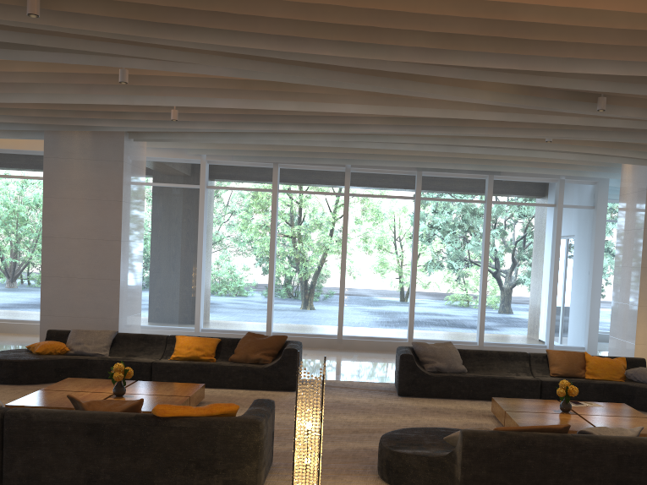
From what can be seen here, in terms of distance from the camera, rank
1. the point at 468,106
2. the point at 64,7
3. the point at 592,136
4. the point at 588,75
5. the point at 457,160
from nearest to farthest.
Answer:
the point at 64,7
the point at 588,75
the point at 468,106
the point at 592,136
the point at 457,160

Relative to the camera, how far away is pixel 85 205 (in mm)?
12224

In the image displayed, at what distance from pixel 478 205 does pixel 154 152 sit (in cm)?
629

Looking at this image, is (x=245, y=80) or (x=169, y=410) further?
(x=245, y=80)

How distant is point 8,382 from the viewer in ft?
31.0

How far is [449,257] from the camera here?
1460 centimetres

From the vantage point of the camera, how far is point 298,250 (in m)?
14.7

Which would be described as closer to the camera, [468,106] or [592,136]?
[468,106]

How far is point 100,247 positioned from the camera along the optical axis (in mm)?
12202

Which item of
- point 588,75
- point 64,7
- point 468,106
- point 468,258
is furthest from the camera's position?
point 468,258

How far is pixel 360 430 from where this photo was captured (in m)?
7.70

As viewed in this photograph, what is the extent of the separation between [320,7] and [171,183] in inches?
362

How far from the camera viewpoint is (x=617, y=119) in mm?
8754

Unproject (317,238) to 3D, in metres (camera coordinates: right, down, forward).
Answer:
(-0.11, -0.07, 14.73)

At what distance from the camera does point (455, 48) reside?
20.7 ft

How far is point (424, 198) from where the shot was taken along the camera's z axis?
14.6m

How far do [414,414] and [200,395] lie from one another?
2.50 metres

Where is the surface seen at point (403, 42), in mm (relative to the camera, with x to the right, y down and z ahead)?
(666, -1639, 6295)

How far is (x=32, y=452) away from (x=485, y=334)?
34.5 feet

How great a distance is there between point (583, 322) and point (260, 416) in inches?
413

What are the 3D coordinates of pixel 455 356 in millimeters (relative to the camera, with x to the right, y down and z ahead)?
(1816, 1563, 10159)

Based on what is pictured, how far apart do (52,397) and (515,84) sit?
5719 millimetres
